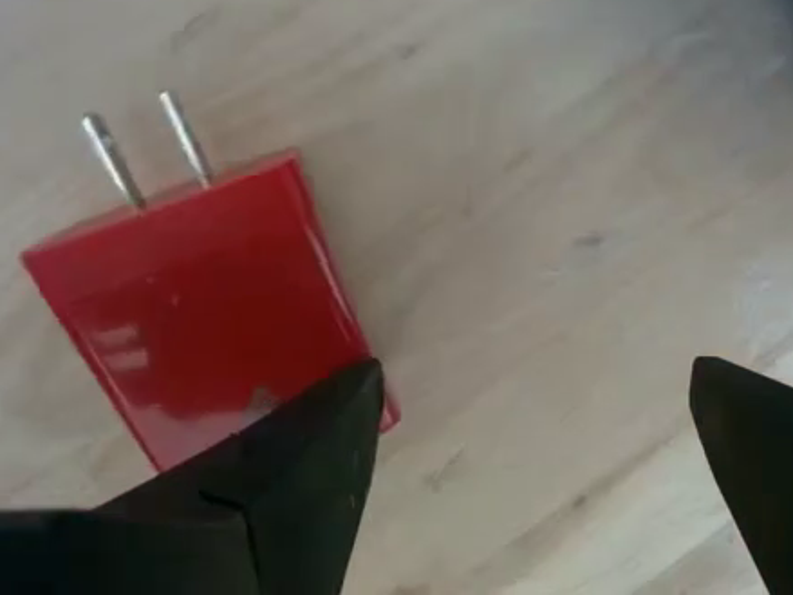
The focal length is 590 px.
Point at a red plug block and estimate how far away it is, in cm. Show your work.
Position in the image: (190, 286)
Endpoints: (65, 328), (307, 190)
Size in pixels = sqrt((307 - 65)^2 + (328 - 190)^2) = 279 px
Actual size: about 5.2 cm
Depth = focal length * actual size / size in pixels = 590 * 5.2 / 279 = 11.0 cm
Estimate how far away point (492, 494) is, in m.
0.162
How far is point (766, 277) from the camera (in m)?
0.163
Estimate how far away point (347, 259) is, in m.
0.133
